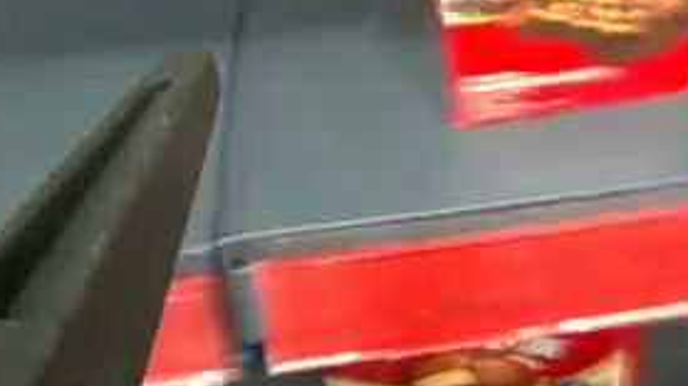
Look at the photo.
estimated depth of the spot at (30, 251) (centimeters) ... 9.1
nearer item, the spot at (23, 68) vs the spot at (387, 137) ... spot at (387, 137)
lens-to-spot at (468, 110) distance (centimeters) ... 29.7
